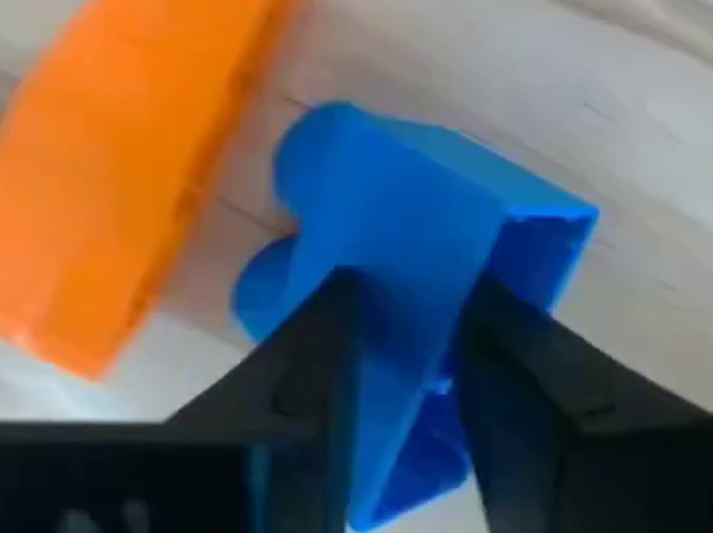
1. In image pixel coordinates, with x growing rightward, does the blue block near (436, 231) have a larger x value than the orange block near (100, 166)?
Yes.
2. Would pushing the blue block near (436, 231) toward the orange block near (100, 166) send it rightward in this image?
No.
